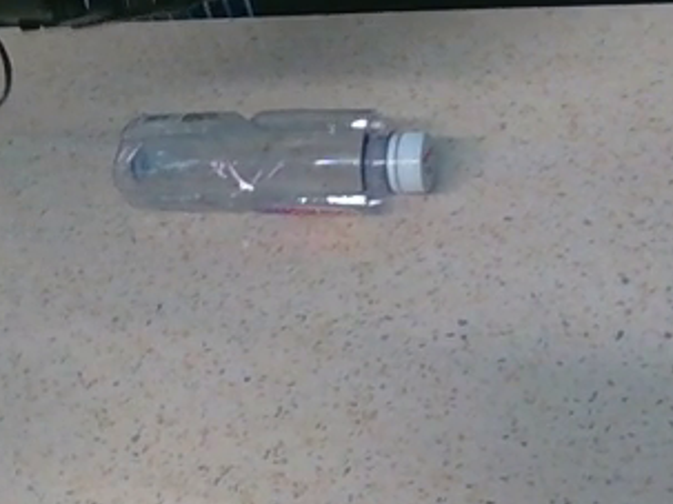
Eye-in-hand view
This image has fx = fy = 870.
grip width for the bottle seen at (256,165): 5.5 centimetres.
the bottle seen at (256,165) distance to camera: 47.5 centimetres.
